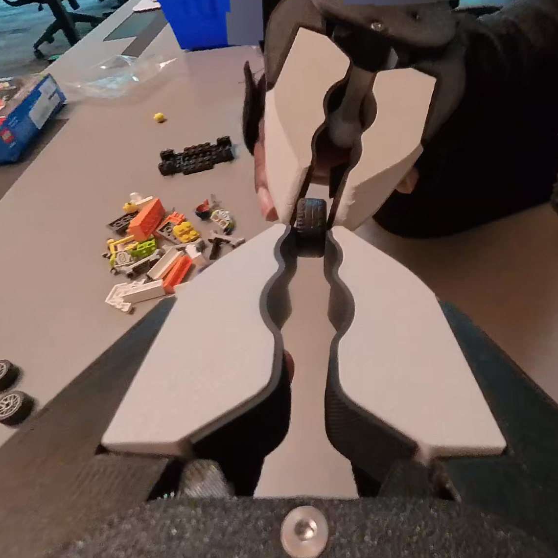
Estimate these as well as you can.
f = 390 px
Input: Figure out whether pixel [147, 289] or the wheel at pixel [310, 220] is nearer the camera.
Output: The wheel at pixel [310, 220].
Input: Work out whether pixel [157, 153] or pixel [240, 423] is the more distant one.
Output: Pixel [157, 153].
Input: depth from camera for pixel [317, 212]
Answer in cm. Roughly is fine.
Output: Approx. 14 cm.
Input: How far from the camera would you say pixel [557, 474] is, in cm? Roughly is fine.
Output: Approx. 6 cm.
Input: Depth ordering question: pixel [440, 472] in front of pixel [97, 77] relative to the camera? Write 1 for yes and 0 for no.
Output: 1
